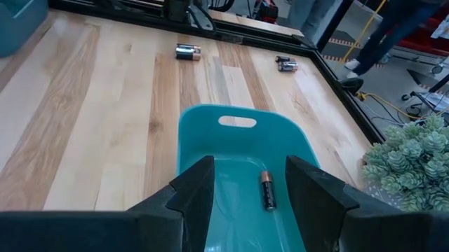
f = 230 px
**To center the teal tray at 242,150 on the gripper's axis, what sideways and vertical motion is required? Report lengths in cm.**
Go 0.9cm to the right and 8.1cm down.

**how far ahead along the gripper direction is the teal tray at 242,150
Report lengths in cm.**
The teal tray at 242,150: 18.0cm.

